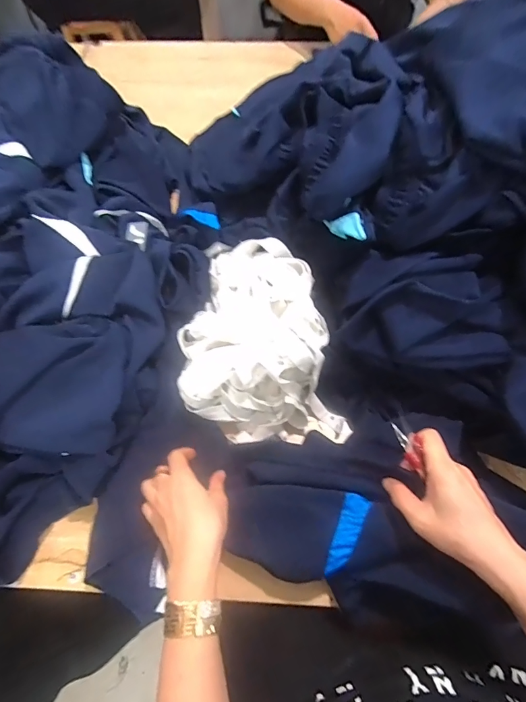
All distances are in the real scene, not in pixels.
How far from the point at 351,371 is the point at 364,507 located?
16.7 cm

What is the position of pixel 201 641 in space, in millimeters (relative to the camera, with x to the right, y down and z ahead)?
(-52, 242, 315)

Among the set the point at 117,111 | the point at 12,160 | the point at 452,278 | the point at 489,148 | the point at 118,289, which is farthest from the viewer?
the point at 117,111

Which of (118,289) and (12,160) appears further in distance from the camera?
(12,160)

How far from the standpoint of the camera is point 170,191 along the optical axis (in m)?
0.69

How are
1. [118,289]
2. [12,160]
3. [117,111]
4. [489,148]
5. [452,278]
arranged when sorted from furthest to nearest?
[117,111] > [12,160] > [118,289] > [452,278] > [489,148]

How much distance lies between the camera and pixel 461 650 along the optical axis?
376mm

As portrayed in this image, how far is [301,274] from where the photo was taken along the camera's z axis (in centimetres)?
46.7

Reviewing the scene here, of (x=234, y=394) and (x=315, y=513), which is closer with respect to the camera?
(x=315, y=513)

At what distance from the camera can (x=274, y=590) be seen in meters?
0.43

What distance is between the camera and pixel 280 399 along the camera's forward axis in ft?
1.51

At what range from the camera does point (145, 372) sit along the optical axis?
0.44m

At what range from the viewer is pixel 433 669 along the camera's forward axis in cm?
35.5

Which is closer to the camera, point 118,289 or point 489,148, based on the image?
point 489,148

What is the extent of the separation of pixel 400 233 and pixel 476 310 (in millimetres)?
117

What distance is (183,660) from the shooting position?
0.30 meters

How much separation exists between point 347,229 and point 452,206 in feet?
0.37

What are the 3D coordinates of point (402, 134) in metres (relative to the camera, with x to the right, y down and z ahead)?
(0.150, -0.231, 0.404)

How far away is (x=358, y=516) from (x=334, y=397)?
0.16 m

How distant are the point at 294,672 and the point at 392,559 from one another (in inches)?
6.22

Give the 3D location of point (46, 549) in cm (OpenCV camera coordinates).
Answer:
(-25.6, 23.4, 44.6)

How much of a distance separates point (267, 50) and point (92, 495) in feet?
3.32

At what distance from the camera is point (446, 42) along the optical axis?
1.300ft
